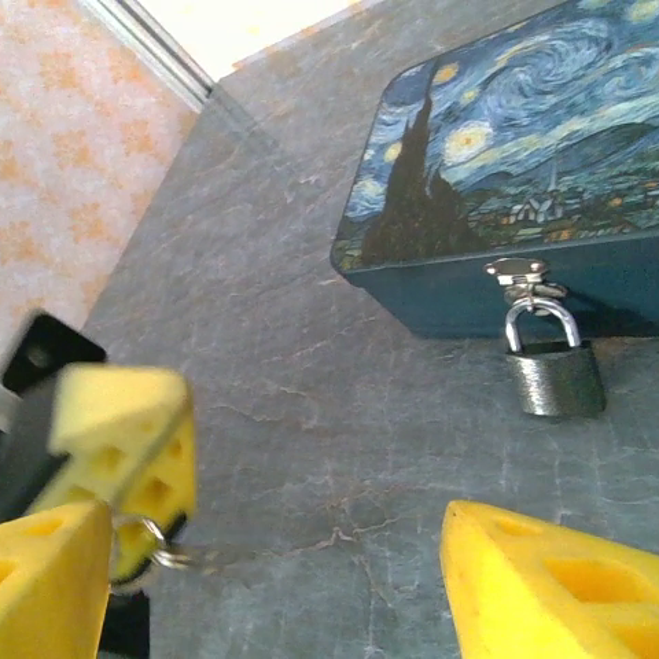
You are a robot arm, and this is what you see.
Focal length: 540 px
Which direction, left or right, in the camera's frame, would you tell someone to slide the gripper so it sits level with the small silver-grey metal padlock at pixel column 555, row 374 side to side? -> right
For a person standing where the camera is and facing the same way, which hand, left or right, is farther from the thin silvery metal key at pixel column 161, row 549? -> right
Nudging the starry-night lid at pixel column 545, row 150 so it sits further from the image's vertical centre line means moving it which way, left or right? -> right
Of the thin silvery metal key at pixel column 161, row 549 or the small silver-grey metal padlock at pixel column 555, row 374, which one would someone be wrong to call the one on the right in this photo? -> the thin silvery metal key
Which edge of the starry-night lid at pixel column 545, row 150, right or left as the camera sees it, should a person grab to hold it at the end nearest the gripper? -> left
